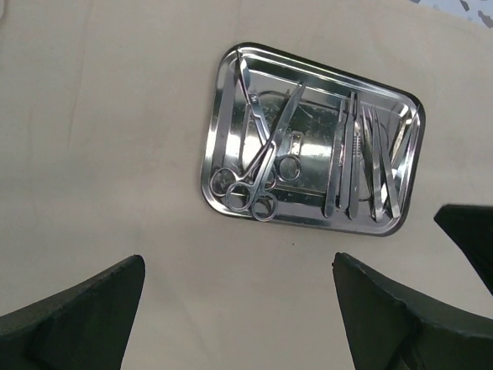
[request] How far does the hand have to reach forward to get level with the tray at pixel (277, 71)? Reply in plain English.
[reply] Ignoring sideways offset, the tray is ahead of the fingertips along the tool axis by 230 mm.
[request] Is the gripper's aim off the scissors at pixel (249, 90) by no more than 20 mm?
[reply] Nope
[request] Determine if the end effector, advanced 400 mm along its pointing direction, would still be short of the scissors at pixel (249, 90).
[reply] Nope
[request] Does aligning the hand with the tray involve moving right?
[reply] Yep
